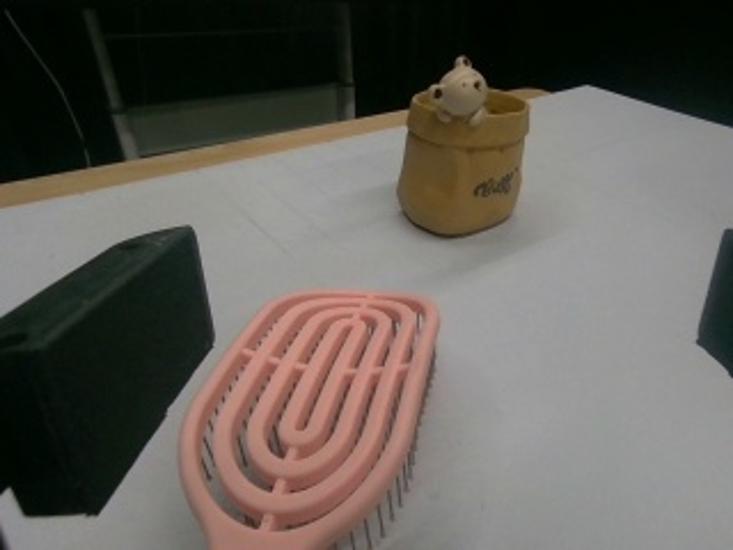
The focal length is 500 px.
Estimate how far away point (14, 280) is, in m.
0.26
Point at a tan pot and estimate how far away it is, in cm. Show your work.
Position in the image: (459, 186)
Opposite edges: (404, 154), (522, 169)
Size in pixels = √((522 − 404)² + (169 − 154)²) = 119 px
Real size ≈ 7.6 cm
Distance = focal length × real size / size in pixels = 500 × 7.6 / 119 = 31.9 cm
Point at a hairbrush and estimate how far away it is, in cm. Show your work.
Position in the image: (308, 406)
Opposite edges: (184, 420), (418, 420)
Size in pixels = 418 − 184 = 234 px
Real size ≈ 7.2 cm
Distance = focal length × real size / size in pixels = 500 × 7.2 / 234 = 15.4 cm
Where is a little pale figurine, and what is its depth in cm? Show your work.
Position in the image: (459, 95)
Opposite edges: (440, 120), (481, 76)
Size in pixels = √((481 − 440)² + (120 − 76)²) = 60 px
Real size ≈ 3.2 cm
Distance = focal length × real size / size in pixels = 500 × 3.2 / 60 = 26.7 cm
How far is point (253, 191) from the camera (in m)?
0.36
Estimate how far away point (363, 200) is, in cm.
36.1
